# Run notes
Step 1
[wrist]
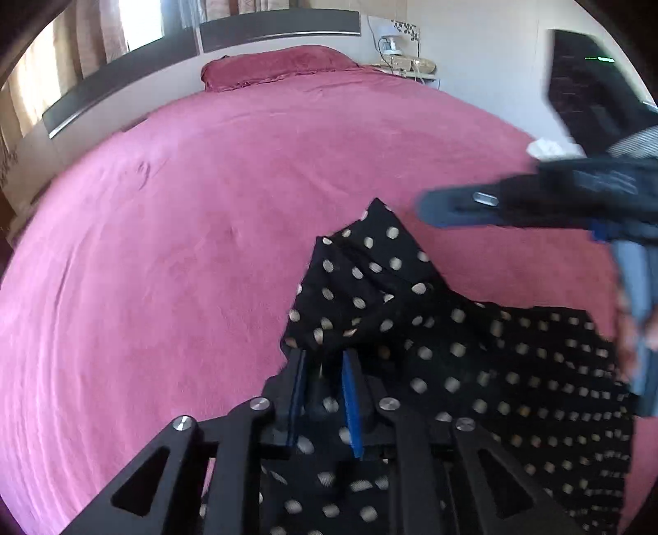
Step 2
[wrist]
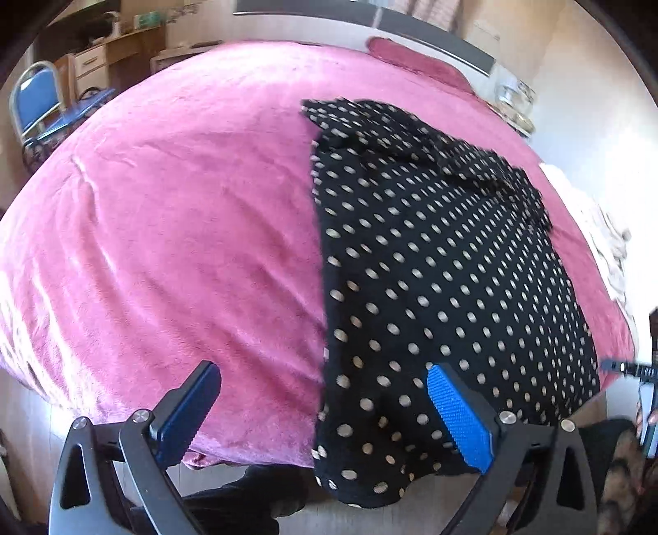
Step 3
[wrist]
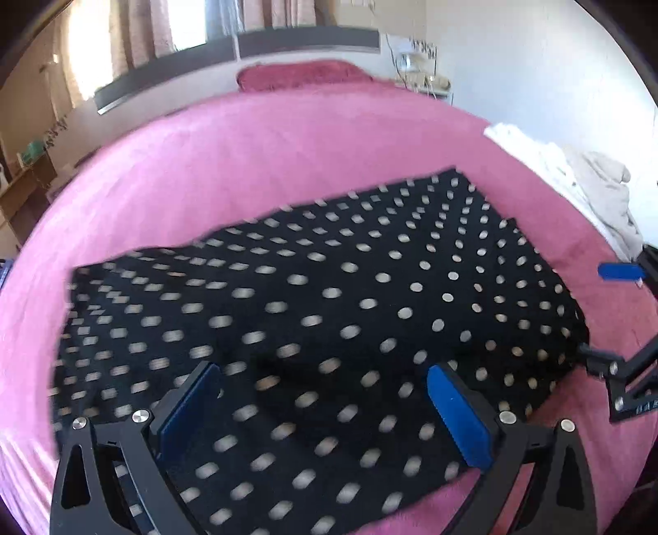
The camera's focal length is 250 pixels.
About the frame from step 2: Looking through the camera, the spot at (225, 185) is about 8.1 in away.
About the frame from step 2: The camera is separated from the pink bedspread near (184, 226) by 7.1 in.
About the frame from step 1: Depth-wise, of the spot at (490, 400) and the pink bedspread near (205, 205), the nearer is the spot at (490, 400).
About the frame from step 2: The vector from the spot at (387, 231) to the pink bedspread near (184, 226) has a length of 6.5 in.
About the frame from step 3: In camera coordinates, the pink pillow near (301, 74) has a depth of 38.3 in.
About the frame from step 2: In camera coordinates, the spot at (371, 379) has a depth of 5.3 in.
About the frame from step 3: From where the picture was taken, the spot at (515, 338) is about 5.3 in away.
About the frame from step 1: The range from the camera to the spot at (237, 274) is 8.7 in.
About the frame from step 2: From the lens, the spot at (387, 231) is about 7.7 in away.
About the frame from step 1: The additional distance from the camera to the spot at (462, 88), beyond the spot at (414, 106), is 22.9 in.
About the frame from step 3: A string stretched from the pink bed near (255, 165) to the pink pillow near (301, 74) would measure 42.2 in.
